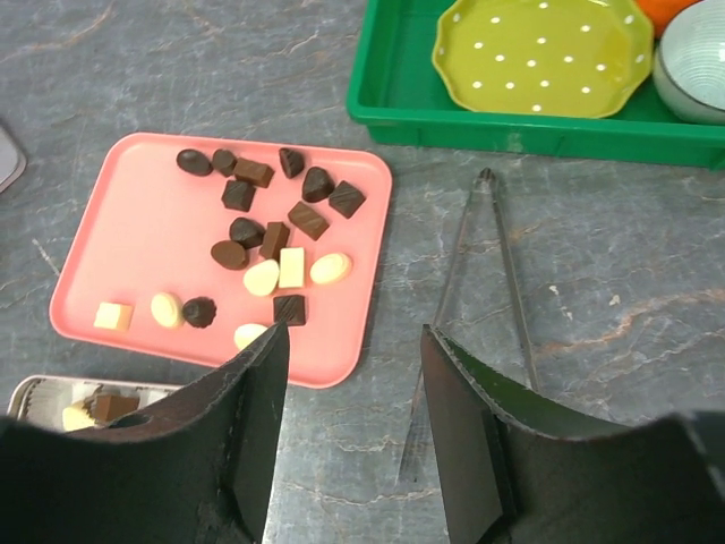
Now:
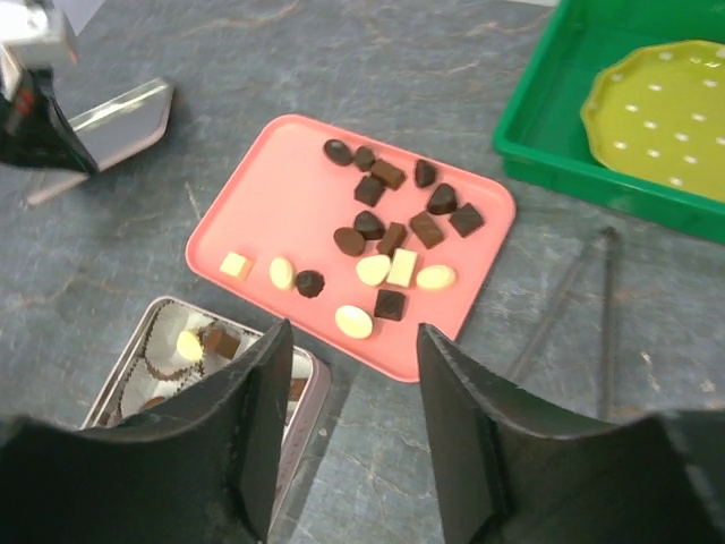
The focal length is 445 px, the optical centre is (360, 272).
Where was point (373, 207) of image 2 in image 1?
[246, 212]
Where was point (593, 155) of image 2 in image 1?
[453, 101]
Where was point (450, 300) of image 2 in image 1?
[351, 288]
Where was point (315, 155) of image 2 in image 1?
[170, 172]
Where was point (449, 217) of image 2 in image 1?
[327, 201]
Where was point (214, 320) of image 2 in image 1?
[99, 385]
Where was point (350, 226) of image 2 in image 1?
[227, 238]
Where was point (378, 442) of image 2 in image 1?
[316, 459]
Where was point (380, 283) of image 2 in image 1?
[273, 291]
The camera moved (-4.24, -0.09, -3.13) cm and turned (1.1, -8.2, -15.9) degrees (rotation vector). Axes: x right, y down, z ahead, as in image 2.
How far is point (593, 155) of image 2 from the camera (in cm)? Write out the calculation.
Same point in image 1: (453, 101)
Lens distortion: small
With the camera's turn undone = (453, 101) rotated by (-1.1, 8.2, 15.9) degrees = (565, 145)
Parallax in x = 565 - 593 = -28 px
Pixels from centre = 565 - 360 = 205 px
Depth = (focal length * move right - pixels from centre * move ahead) / parallax = (445 * (-4.24) - 205 * (-3.13)) / (-28) = (-1886.8 - (-641.65)) / (-28) = -1245.15 / (-28) = 44.5 cm
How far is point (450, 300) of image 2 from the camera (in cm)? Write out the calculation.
Same point in image 1: (351, 288)
Lens distortion: small
With the camera's turn undone = (351, 288) rotated by (-1.1, 8.2, 15.9) degrees = (409, 302)
Parallax in x = 409 - 450 = -41 px
Pixels from centre = 409 - 360 = 49 px
Depth = (focal length * move right - pixels from centre * move ahead) / parallax = (445 * (-4.24) - 49 * (-3.13)) / (-41) = (-1886.8 - (-153.37)) / (-41) = -1733.43 / (-41) = 42.3 cm
